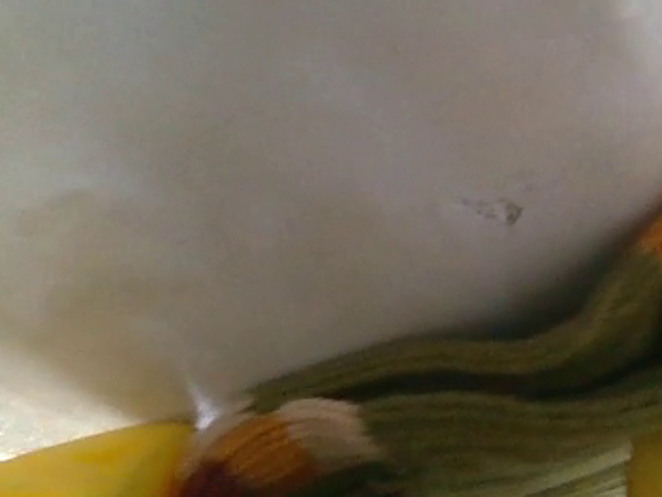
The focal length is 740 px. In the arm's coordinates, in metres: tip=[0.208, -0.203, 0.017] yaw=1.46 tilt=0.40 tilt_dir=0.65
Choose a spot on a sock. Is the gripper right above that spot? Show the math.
Sock: at (565, 384)
Where the gripper would land: (409, 453)
Gap right in the picture ≈ 0.019 m
Gap up in the picture ≈ 0.009 m
Picture right, in the arm's axes = (cos(yaw), sin(yaw)) = (cos(1.46), sin(1.46)) = (0.111, 0.994)
Picture up, in the arm's axes = (-sin(yaw), cos(yaw)) = (-0.994, 0.111)
Move = gap right × picture right + gap up × picture up = 0.019 × (0.111, 0.994) + 0.009 × (-0.994, 0.111) = (-0.007, 0.020) m
Target = tip + move = (0.208, -0.203) + (-0.007, 0.020) = (0.201, -0.183) m
Length of the move = √((-0.007)² + 0.020²) = 0.021 m
Lined up (within 0.02 m)? 0.021 ≥ 0.02, so no
